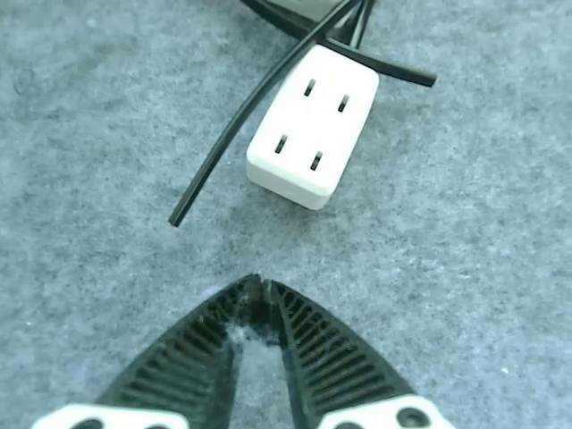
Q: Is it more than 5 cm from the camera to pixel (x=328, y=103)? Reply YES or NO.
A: YES
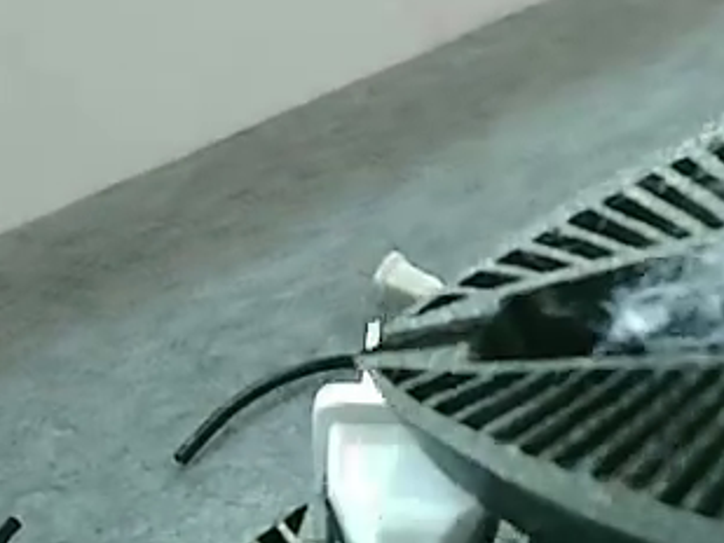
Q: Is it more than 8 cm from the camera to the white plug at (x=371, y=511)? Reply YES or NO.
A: YES
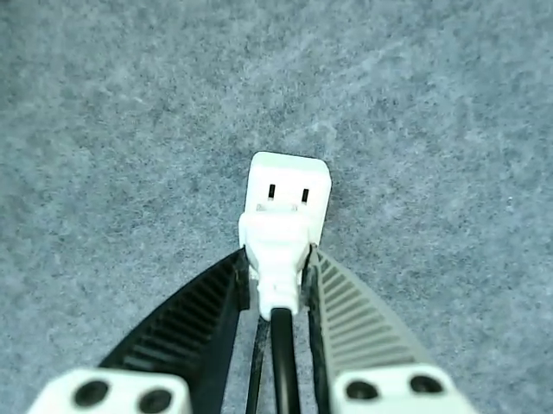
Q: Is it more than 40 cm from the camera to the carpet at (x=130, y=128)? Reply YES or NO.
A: NO
